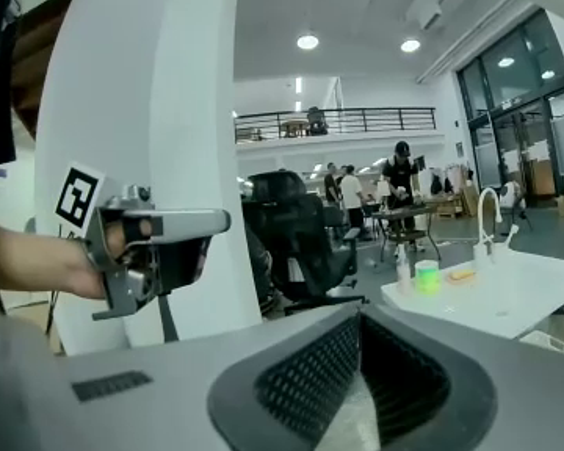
Input: Is the distance from the camera to the spot at [428, 10] smaller than the distance from the camera to the spot at [284, 5]? Write 1 for yes and 0 for no.
Output: 1
Input: Compute the depth of the spot at [475, 130] in camera coordinates. [centimeters]
Output: Maybe 473 cm.
Input: For this image, determine the depth of the spot at [383, 13]. [centimeters]
Output: The spot at [383, 13] sits about 412 cm away.
Input: Is the camera more than 800 cm away from the spot at [492, 113]? Write 1 for yes and 0 for no.
Output: 0
Input: Camera distance of the spot at [379, 63] in centimeters?
Output: Looks like 565 cm.
